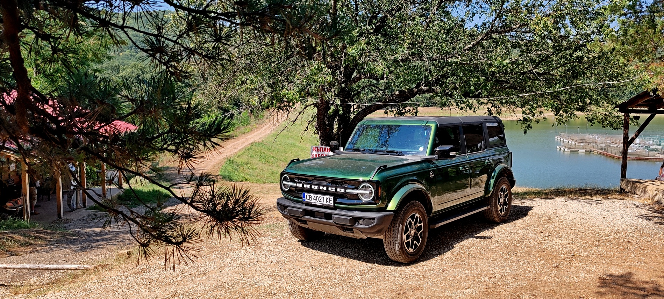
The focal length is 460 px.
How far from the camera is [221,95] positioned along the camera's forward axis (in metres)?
12.4

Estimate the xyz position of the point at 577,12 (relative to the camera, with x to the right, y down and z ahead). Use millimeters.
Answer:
(5787, -3249, 10797)

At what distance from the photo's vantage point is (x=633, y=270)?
18.7ft

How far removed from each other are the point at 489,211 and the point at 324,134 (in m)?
6.74

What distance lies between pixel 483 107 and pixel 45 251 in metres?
12.3

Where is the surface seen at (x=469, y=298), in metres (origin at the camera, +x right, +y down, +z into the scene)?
(1.46, 1.58, 4.83)

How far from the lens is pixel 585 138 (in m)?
63.0

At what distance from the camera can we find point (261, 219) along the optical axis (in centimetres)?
336

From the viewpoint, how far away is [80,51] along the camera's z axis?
4.06m

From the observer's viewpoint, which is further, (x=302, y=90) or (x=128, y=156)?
(x=302, y=90)

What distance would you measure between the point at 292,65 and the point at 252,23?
349 inches

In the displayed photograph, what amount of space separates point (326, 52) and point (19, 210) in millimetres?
9127

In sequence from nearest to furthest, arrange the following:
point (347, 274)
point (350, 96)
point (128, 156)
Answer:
point (128, 156)
point (347, 274)
point (350, 96)

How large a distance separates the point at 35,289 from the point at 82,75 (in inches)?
168

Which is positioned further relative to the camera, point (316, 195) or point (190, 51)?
point (316, 195)

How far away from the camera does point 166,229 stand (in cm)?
322

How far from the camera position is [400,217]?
5.76 m

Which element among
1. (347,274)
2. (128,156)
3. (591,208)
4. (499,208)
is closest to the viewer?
(128,156)

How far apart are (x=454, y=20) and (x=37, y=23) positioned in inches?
408

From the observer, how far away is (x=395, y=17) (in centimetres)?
1134

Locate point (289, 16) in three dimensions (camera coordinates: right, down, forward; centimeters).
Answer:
(-27, -84, 289)

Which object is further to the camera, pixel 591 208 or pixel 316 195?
pixel 591 208

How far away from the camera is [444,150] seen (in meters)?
6.45
